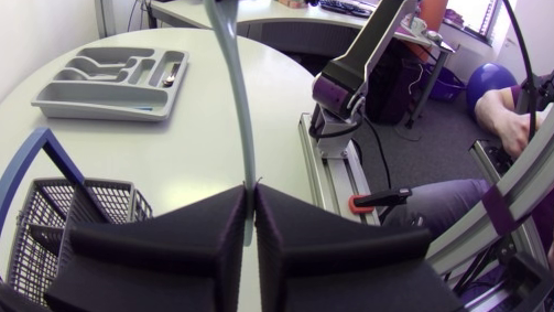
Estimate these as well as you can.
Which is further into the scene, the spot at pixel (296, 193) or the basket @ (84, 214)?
The spot at pixel (296, 193).

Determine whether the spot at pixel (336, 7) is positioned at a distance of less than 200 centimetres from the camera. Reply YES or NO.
YES.

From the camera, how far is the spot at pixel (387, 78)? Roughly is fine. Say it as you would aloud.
One hundred fifty-nine centimetres.

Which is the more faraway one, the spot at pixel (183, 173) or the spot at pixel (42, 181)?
The spot at pixel (183, 173).

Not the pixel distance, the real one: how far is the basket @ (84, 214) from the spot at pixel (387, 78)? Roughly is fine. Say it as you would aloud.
One hundred eighty centimetres.

